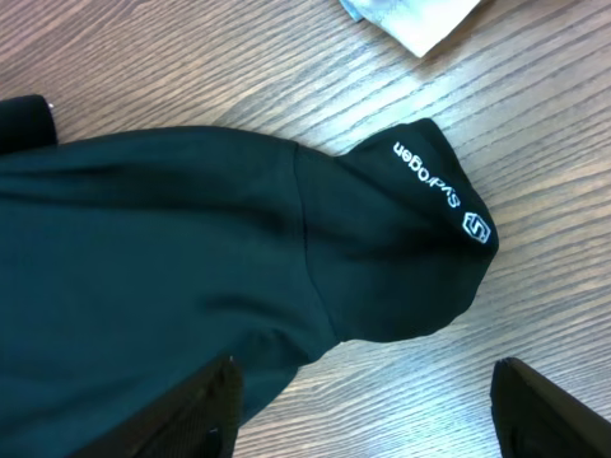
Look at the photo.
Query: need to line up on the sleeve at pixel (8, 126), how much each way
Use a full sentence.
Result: Getting the TCP in line with the sleeve at pixel (8, 126) takes 23.8 cm left and 2.0 cm up.
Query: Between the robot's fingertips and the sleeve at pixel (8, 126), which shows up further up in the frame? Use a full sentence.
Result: The sleeve at pixel (8, 126) is further up in the frame.
